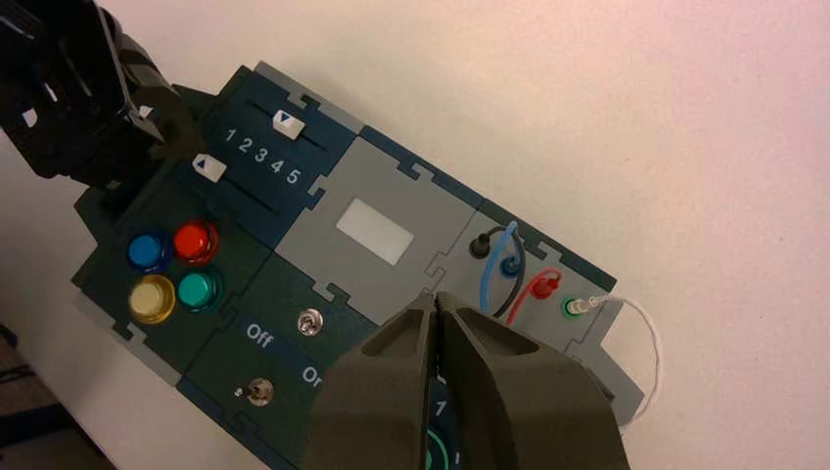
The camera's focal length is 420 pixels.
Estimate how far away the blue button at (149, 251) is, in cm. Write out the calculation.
Physical size: about 2.2 cm
Edge pixels: (128, 251), (161, 251)
Size in pixels = 161 - 128 = 33 px
Depth = focal length * physical size / size in pixels = 420 * 2.2 / 33 = 28.0 cm
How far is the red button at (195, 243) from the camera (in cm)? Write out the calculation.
Physical size: about 2.8 cm
Edge pixels: (173, 243), (217, 243)
Size in pixels = 217 - 173 = 44 px
Depth = focal length * physical size / size in pixels = 420 * 2.8 / 44 = 26.7 cm
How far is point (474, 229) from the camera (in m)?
0.276
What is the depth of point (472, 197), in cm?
28.0
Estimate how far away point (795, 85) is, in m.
0.371
